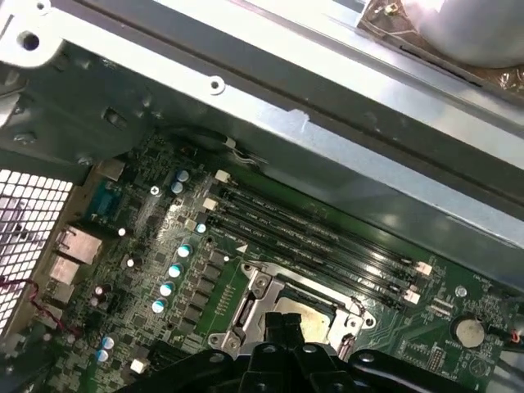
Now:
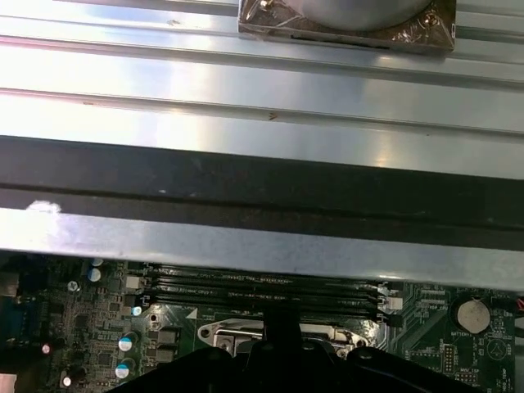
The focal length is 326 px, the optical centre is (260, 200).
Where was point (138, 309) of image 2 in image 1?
[203, 227]
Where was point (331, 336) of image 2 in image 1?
[347, 307]
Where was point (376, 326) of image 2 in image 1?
[388, 311]
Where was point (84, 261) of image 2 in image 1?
[169, 174]
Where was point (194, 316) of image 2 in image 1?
[243, 250]
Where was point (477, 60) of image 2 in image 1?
out of view
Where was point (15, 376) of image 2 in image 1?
[99, 241]
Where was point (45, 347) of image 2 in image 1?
[121, 230]
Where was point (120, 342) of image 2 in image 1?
[179, 248]
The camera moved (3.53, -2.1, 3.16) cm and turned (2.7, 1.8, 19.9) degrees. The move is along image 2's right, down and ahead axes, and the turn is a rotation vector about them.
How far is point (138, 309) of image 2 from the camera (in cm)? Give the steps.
Same point in image 1: (203, 227)
Lens distortion: small
Corrected for the turn = (203, 227) rotated by (-2.7, -1.8, -19.9) degrees = (208, 262)
Shift in x = 208 - 138 = 70 px
Pixels from centre = 208 - 260 = -52 px
Depth = (focal length * move right - pixels from centre * move ahead) / shift = (326 * 3.53 - (-52) * 3.16) / 70 = (1150.78 - (-164.32)) / 70 = 1315.1 / 70 = 18.8 cm
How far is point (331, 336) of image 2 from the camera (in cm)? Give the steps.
Same point in image 1: (347, 307)
Lens distortion: small
Corrected for the turn = (347, 307) rotated by (-2.7, -1.8, -19.9) degrees = (371, 288)
Shift in y = 288 - 336 = -48 px
Pixels from centre = 288 - 200 = 88 px
Depth = (focal length * move down - pixels from centre * move ahead) / shift = (326 * (-2.1) - 88 * 3.16) / (-48) = (-684.6 - 278.08) / (-48) = -962.68 / (-48) = 20.1 cm
